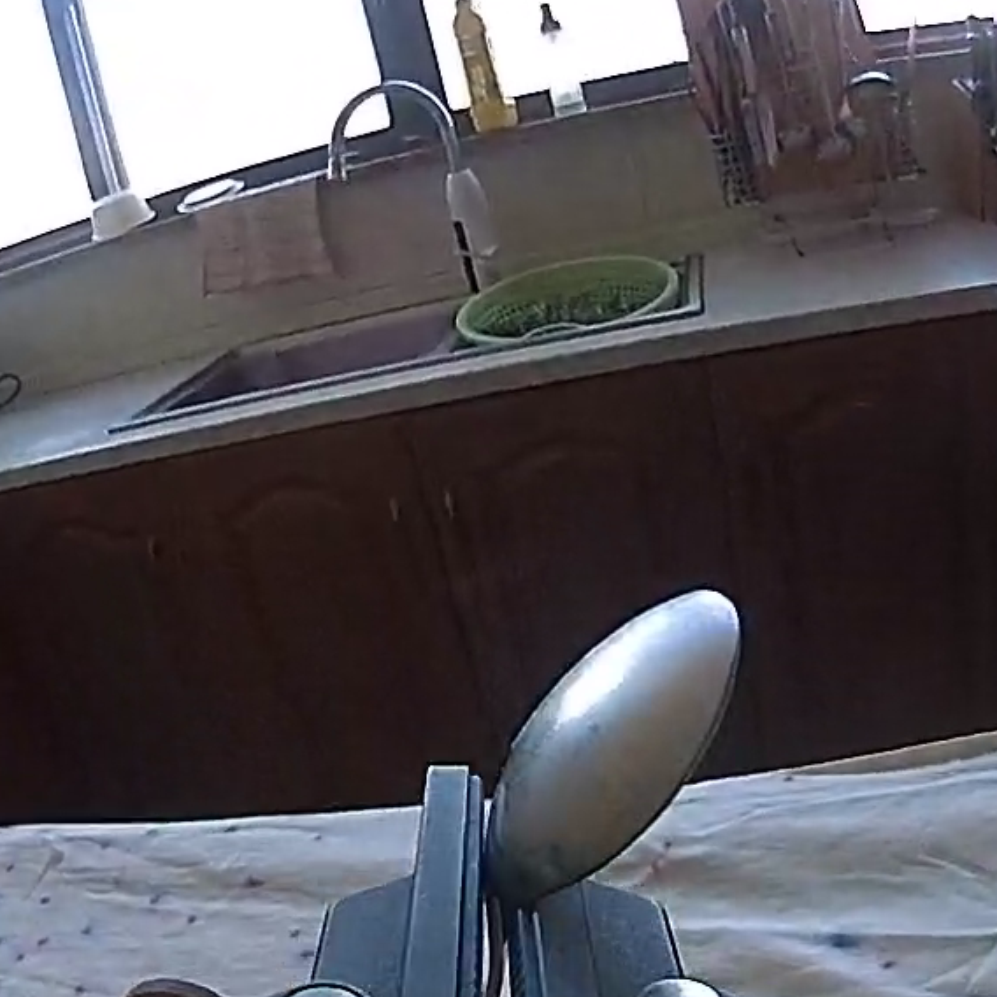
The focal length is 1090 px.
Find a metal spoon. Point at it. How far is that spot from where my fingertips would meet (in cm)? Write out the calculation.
Where the fingertips would meet: at (485, 818), depth ~ 12.9 cm
Metal spoon: at (613, 743), depth ~ 10.1 cm
Forward = object depth - fingertip depth = 10.1 - 12.9 = -2.8 cm
Right of the fingertips ~ 1.2 cm
Down from the fingertips ~ -1.5 cm
Straight-line distance = sqrt(forward**2 + right**2 + down**2) = sqrt((-2.8)**2 + 1.2**2 + (-1.5)**2) = 3.4 cm
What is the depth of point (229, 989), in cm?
44.8
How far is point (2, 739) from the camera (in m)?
1.500
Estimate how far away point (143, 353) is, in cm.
193.0
